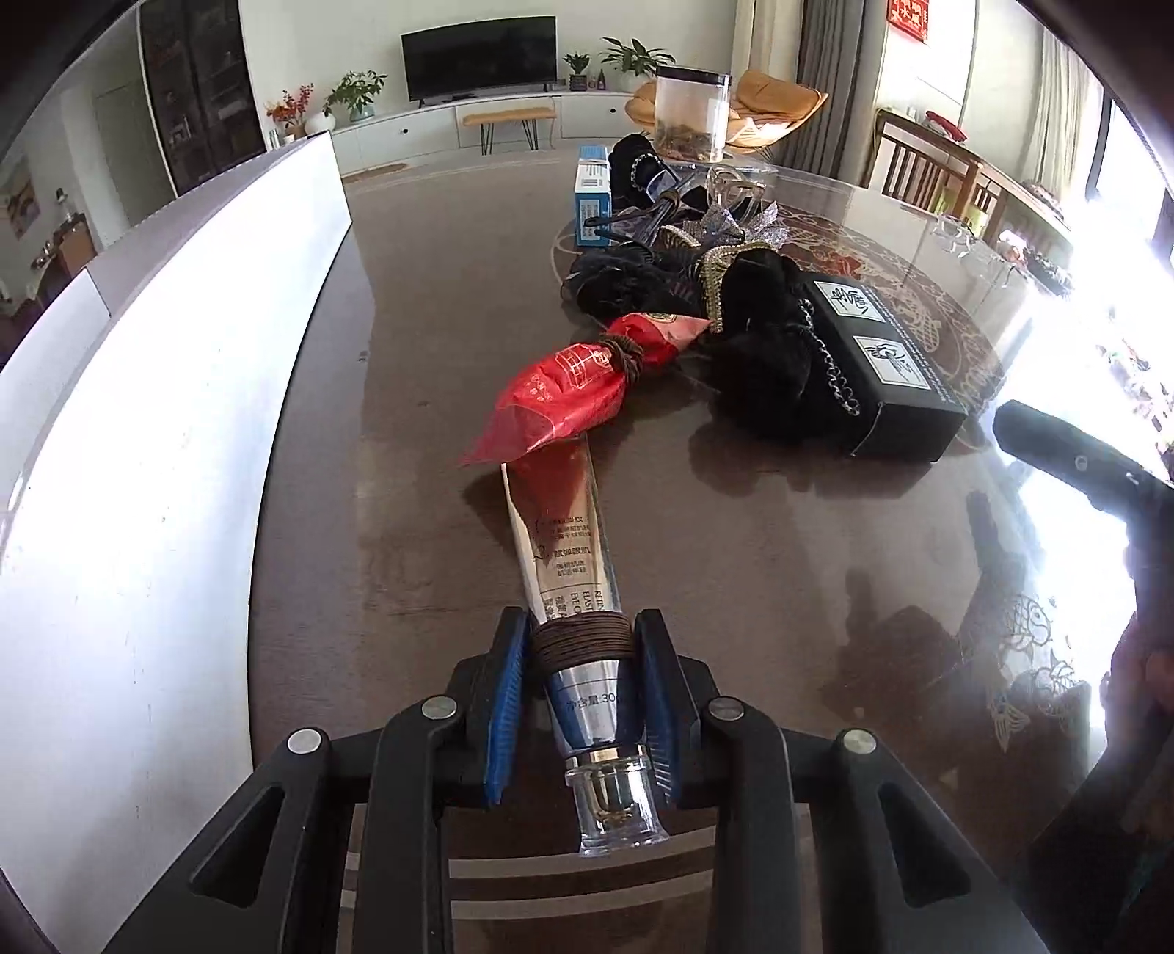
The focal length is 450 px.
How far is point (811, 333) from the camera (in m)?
0.16
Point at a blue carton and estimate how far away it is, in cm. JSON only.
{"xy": [591, 195], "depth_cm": 23.8}
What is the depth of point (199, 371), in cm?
11.1
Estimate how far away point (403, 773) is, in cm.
5.9
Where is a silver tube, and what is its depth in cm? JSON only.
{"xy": [569, 574], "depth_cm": 13.3}
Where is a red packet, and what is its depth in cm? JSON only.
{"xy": [578, 384], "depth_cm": 15.3}
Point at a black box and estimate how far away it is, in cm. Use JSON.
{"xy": [882, 368], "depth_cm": 15.3}
